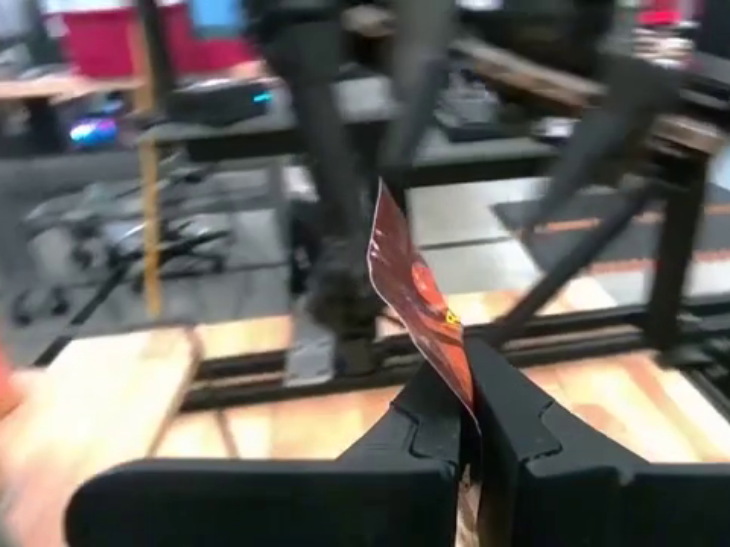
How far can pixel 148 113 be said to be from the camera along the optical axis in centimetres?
90.6

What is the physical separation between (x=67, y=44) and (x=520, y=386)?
7.063 ft

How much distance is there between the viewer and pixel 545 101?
210mm

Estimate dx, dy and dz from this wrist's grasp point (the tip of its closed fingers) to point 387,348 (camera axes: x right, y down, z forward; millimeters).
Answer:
(6, 70, 484)

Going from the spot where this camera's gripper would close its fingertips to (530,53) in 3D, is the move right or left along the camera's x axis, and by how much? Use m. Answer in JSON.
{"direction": "right", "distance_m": 0.049}

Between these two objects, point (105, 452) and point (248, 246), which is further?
point (248, 246)

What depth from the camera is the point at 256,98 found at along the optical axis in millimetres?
823

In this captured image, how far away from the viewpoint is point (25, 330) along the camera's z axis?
7.538ft

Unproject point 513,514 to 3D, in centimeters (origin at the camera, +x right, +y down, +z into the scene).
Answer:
(1.9, 3.1, 6.2)

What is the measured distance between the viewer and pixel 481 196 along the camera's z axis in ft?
10.53

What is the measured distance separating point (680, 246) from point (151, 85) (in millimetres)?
838

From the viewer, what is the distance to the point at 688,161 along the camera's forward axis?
0.671ft

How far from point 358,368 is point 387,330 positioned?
0.09 m

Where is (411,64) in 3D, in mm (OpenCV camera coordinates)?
(19, -84, 197)

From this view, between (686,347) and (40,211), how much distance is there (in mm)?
2541

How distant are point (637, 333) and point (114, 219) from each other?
95.36 inches

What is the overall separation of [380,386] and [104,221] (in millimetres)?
2282

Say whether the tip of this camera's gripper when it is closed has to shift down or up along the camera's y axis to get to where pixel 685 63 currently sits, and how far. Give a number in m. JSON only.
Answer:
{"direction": "up", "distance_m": 0.099}

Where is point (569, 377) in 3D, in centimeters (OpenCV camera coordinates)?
(23.5, 12.0, 54.3)

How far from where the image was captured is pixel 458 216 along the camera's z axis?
9.652ft

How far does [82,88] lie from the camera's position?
185.6 cm

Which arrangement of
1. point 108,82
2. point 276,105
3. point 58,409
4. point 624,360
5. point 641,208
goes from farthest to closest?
point 108,82 > point 276,105 > point 624,360 > point 641,208 > point 58,409

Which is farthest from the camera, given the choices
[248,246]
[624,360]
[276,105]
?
[248,246]

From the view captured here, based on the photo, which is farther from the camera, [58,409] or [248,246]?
[248,246]

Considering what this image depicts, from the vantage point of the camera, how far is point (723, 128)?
184 mm

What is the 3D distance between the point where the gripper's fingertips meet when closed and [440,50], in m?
0.14
